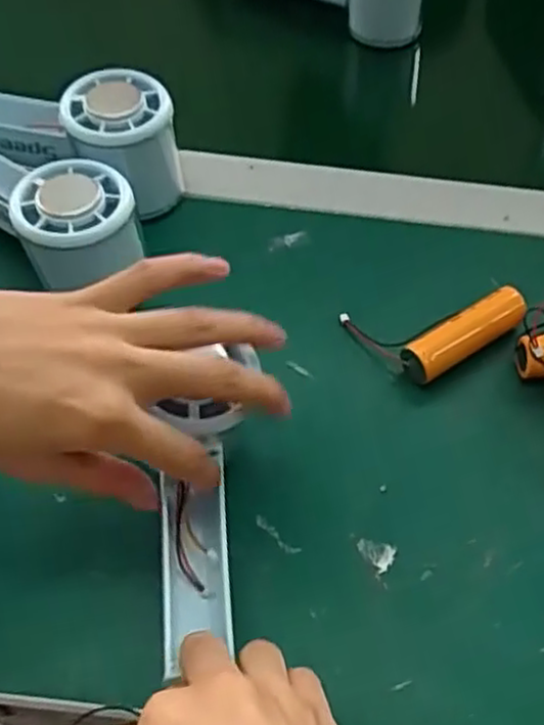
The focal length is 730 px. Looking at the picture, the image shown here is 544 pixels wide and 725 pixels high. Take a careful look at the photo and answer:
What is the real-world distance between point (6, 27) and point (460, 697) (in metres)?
0.795

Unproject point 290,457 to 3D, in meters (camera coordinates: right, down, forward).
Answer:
(0.010, 0.048, 0.358)

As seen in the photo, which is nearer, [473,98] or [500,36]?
[500,36]

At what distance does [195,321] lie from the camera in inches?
11.32

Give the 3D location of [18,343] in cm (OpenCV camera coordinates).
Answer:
(-8.3, -0.5, 26.1)

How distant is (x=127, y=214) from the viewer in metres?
0.387

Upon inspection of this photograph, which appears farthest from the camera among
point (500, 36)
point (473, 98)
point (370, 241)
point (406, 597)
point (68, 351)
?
point (473, 98)

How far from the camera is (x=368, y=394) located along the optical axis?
0.377m

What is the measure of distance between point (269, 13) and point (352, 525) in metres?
0.493

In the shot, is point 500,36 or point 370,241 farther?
point 500,36

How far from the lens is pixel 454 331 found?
1.241 ft

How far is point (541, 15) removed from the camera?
721 mm

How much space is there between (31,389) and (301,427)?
151mm

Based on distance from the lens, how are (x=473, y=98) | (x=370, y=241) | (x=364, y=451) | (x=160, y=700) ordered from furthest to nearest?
(x=473, y=98) → (x=370, y=241) → (x=364, y=451) → (x=160, y=700)

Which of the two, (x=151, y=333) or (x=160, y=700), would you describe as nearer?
(x=160, y=700)

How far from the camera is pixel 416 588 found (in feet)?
1.021

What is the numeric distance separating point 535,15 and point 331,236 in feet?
1.404

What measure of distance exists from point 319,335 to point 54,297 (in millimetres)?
153

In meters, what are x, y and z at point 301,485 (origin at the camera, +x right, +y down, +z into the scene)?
(0.014, 0.060, 0.349)

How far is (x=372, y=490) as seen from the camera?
343 millimetres

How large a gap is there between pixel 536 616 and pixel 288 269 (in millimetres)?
237

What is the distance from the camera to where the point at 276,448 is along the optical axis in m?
0.360

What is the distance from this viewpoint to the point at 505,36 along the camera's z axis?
2.464 ft
